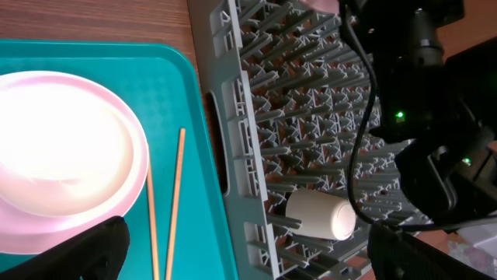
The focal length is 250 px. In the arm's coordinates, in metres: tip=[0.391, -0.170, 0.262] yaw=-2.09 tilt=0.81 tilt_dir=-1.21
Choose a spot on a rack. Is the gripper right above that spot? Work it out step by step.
Rack: at (256, 156)
Where the gripper would land: (132, 191)
Error right in the picture ≈ 0.123 m
Error up in the picture ≈ 0.044 m
Picture right, in the arm's axes = (cos(yaw), sin(yaw)) = (cos(-2.09), sin(-2.09)) = (-0.496, -0.868)
Picture up, in the arm's axes = (-sin(yaw), cos(yaw)) = (0.868, -0.496)
Move = error right · picture right + error up · picture up = 0.123 · (-0.496, -0.868) + 0.044 · (0.868, -0.496) = (-0.023, -0.129) m
Goal = tip + move = (0.391, -0.170) + (-0.023, -0.129) = (0.368, -0.299) m
Length of the move = √((-0.023)² + (-0.129)²) = 0.131 m
Lined up (within 0.02 m)? 0.131 ≥ 0.02, so no
